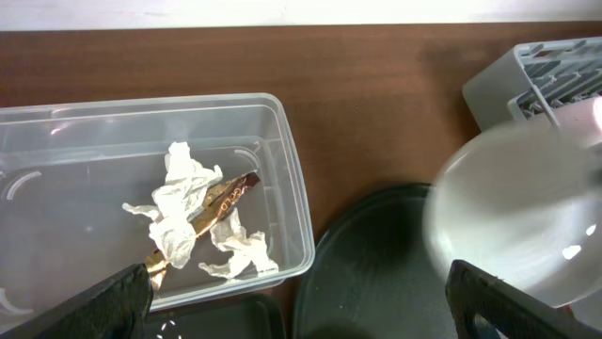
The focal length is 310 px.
> Find the distance between the point at (497, 246) and the camera. [cm]
The camera is separated from the point at (497, 246) by 30.9 centimetres.
> From the camera, how far is the point at (247, 56) in cm?
The z-distance from the camera to the point at (247, 56) is 46.7 centimetres.
> Is it the point at (264, 76) or the point at (136, 314) that's farther from the camera?
Ranking the point at (264, 76) and the point at (136, 314) by depth, the farther comes out as the point at (264, 76).
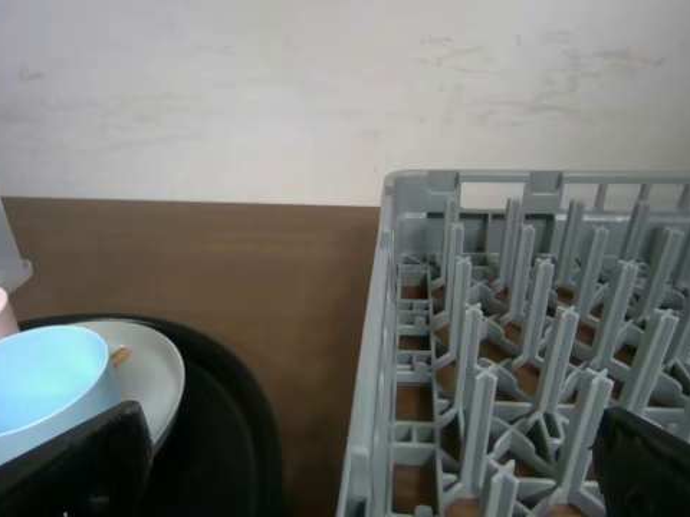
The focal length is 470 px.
> Find the distance between the point at (56, 247) and the camera. [cm]
The camera is separated from the point at (56, 247) by 56.7 centimetres.
> From the camera, how far is the point at (503, 279) in cm?
The z-distance from the camera to the point at (503, 279) is 42.1 centimetres.
> Is it the point at (447, 437) or the point at (360, 151) that's farther from the camera?
Ranking the point at (447, 437) and the point at (360, 151) by depth, the farther comes out as the point at (360, 151).
